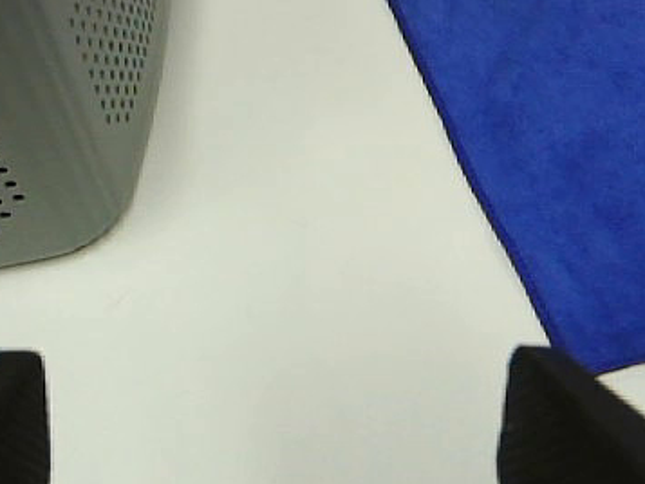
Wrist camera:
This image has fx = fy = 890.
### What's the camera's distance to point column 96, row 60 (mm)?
412 millimetres.

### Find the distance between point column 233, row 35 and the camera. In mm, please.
544 millimetres.

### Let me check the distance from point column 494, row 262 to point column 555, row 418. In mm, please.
327 millimetres.

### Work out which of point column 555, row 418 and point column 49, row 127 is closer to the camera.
Point column 555, row 418.

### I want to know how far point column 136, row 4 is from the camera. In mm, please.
477 millimetres.

